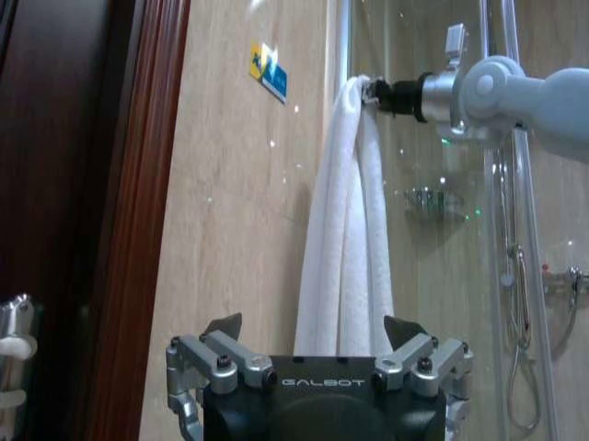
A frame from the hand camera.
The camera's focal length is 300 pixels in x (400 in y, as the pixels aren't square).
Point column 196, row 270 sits 19.9 inches from the camera.
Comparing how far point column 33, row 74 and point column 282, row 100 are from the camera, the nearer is point column 33, row 74.
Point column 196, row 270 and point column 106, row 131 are 8.3 inches apart.
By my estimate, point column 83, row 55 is 18.7 inches from the camera.
